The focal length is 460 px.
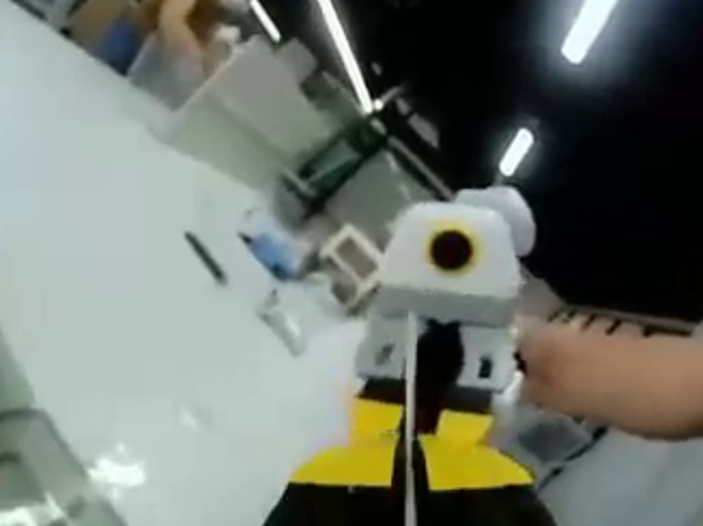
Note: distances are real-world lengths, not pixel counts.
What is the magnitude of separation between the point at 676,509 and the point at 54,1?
4.29 metres

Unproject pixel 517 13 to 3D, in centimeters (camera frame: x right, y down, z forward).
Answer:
(130.1, -202.3, 313.4)

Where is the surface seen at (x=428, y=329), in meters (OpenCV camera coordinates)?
(0.042, 0.036, 0.244)

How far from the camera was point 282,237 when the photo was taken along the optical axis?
1.36 metres

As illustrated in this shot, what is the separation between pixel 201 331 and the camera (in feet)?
1.89

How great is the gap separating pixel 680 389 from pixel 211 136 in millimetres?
1279

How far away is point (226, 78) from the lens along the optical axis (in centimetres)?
111.4

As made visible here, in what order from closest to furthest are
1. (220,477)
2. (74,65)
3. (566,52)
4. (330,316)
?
(220,477) < (74,65) < (330,316) < (566,52)

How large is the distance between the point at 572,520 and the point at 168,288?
7.786 feet

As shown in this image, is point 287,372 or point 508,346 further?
point 287,372

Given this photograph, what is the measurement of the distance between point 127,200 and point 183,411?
40.2 centimetres

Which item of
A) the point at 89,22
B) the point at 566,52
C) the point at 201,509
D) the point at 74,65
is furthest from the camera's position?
the point at 89,22

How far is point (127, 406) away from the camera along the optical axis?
355 mm

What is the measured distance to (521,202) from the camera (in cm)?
25.1

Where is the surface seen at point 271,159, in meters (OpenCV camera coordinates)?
(-0.311, -0.393, 1.716)

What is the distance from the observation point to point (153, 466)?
0.33m

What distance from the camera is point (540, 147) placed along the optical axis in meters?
4.25

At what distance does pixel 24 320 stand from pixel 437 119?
541.9cm

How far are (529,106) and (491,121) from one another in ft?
2.44

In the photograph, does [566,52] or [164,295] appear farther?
[566,52]

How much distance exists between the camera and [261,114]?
4.621 ft

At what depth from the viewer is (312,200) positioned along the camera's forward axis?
2.22 metres

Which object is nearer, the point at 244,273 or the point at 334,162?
the point at 244,273
